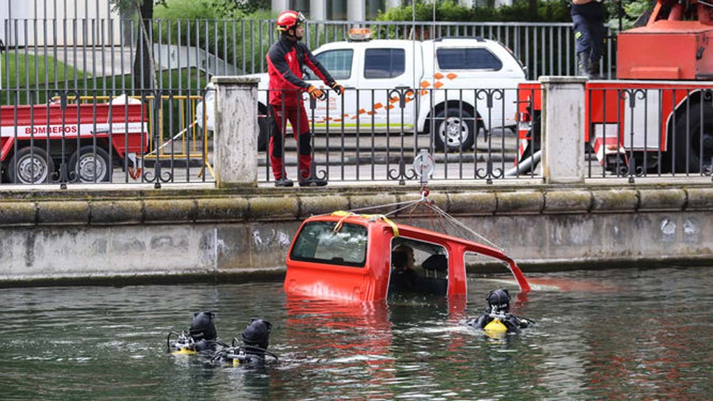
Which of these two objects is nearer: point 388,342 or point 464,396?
point 464,396

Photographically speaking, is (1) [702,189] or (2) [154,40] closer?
(1) [702,189]

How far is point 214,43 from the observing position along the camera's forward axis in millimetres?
26719

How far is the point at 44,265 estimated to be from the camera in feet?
51.2

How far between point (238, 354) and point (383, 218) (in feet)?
11.0

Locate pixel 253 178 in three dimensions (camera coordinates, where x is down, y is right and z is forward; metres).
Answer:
(-0.24, -1.12, 16.28)

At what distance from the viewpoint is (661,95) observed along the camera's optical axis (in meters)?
18.0

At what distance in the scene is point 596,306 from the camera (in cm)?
1445

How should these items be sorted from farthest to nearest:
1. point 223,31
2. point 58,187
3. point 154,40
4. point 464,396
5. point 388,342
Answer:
1. point 154,40
2. point 223,31
3. point 58,187
4. point 388,342
5. point 464,396

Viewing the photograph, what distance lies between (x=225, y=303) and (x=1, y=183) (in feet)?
11.5

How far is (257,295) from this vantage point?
49.4 ft

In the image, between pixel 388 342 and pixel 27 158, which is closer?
pixel 388 342

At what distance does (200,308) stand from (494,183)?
4.26 meters

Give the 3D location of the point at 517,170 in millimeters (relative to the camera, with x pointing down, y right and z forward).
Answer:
(-347, 1848, 17281)

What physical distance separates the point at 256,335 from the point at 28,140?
7284 mm

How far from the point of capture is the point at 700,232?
1723 cm

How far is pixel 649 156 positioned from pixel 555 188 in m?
2.60

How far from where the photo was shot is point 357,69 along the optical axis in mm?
25328

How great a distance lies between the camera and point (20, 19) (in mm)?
24562

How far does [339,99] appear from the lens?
24609mm

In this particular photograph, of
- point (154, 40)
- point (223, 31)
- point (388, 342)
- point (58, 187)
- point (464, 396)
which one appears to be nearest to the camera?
point (464, 396)

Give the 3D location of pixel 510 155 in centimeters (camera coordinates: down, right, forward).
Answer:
(-73, 248, 2438)

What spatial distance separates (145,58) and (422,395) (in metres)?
16.7
